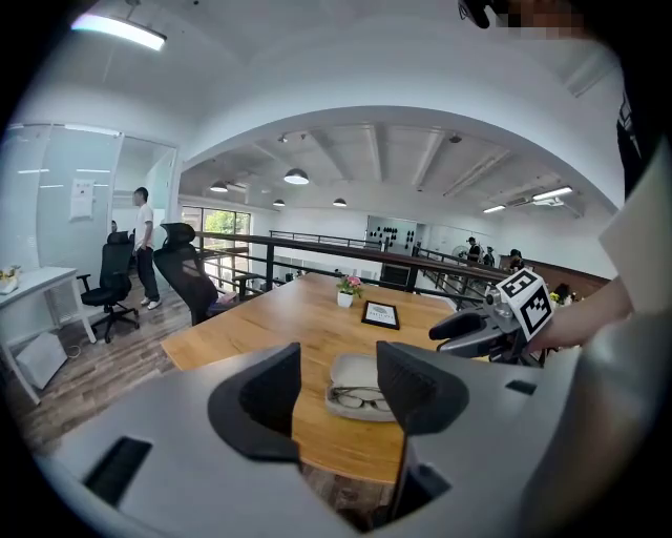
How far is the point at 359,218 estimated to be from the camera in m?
6.028

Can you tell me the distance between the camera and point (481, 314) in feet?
0.680

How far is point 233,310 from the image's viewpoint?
0.541 m

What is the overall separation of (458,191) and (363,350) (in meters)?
6.381

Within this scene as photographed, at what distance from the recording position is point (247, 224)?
6545 mm

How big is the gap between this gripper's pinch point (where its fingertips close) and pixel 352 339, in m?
0.419

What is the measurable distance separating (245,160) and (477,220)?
873.4 cm

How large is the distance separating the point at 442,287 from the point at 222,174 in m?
7.395

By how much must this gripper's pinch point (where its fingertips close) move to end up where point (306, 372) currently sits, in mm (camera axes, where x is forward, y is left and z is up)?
(227, 82, -202)

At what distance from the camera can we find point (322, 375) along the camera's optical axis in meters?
0.334

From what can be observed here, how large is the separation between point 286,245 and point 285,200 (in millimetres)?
6158

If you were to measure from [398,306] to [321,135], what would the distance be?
429.7 centimetres

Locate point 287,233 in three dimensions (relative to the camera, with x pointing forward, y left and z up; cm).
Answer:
(685.7, 222.7, 148.7)

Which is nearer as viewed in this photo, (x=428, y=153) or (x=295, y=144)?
(x=428, y=153)

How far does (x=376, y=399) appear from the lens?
0.841 ft

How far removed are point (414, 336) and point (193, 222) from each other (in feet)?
21.957

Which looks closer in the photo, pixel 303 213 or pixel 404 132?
pixel 404 132

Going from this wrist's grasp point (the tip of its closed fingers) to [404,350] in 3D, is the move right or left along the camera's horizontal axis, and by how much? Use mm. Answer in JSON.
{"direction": "right", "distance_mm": 28}

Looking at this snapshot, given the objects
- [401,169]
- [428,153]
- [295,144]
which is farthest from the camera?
[401,169]

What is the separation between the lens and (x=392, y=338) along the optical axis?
50.6cm

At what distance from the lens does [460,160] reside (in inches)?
120.15

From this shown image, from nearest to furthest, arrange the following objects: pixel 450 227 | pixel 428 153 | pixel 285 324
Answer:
pixel 285 324 → pixel 428 153 → pixel 450 227

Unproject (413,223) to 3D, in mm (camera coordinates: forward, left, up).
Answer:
(5746, -2995, 1710)

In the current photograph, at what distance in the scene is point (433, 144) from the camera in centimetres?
271.8

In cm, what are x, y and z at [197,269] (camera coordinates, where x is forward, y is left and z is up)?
(99.4, 107.2, -2.1)

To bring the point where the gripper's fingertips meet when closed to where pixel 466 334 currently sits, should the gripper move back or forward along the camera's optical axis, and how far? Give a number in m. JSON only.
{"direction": "forward", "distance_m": 0.081}

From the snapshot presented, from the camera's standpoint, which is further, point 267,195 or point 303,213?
point 303,213
